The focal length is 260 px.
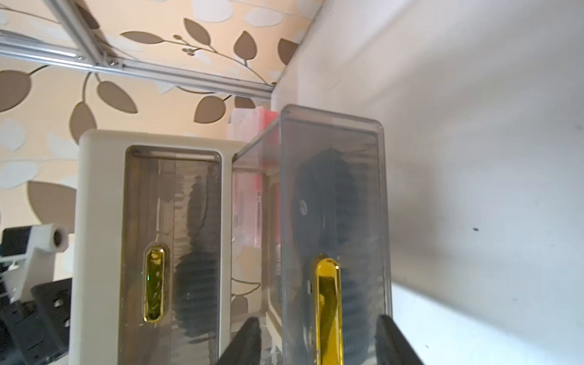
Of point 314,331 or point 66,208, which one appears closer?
point 314,331

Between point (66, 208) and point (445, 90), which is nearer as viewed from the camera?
point (445, 90)

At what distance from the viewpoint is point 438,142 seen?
7.61 inches

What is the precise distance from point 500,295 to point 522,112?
0.104 meters

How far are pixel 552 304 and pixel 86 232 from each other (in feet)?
0.959

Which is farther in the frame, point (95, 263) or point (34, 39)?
point (34, 39)

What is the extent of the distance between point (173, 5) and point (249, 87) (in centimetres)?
26.3

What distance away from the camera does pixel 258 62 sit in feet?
2.027

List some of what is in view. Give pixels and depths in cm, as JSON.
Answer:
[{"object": "gold handle", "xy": [328, 319], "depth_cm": 11.7}]

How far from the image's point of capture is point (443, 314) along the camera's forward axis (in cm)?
18.7

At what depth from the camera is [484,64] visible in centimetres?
16.1

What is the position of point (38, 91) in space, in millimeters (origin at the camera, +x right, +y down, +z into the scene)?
(-599, -201, 673)

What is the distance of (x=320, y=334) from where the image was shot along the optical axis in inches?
4.55

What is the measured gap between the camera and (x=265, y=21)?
48.6 cm

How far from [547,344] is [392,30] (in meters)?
0.253

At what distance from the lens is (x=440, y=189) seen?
192 mm

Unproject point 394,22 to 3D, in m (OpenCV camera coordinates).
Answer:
(0.100, -0.143, 0.242)

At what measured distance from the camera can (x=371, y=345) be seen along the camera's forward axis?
12.5 centimetres
